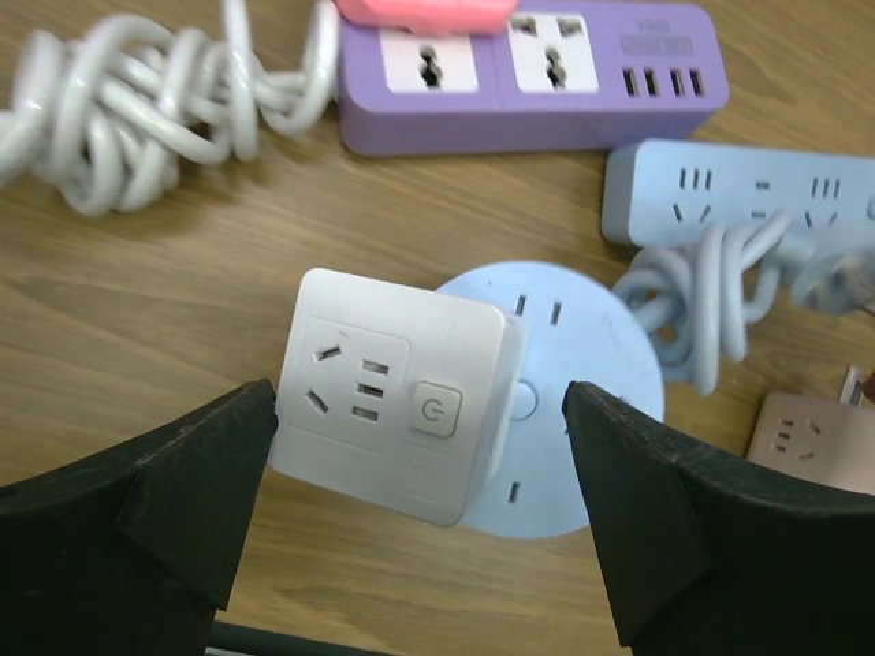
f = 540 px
Input: In the camera view, does sliding the round pale blue socket toward the plug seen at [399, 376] mean moving it left or right?
Output: left
Input: Suppose the photo fades out column by column, beginning on the left. Is the round pale blue socket gone before the middle of the picture?
Output: no
